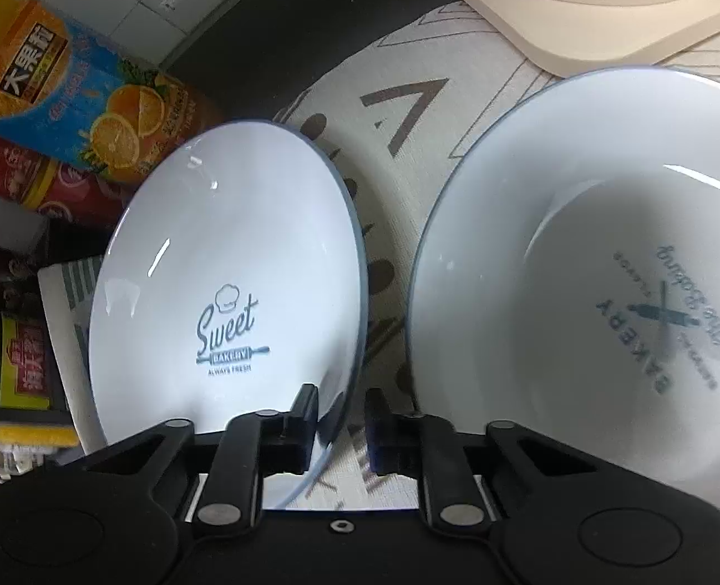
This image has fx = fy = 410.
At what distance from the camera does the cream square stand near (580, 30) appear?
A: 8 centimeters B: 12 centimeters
B: 12 centimeters
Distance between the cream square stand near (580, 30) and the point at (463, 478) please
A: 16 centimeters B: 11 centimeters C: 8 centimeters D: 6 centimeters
A: 16 centimeters
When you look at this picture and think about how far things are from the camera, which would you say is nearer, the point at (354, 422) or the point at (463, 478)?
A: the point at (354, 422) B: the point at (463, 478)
B: the point at (463, 478)
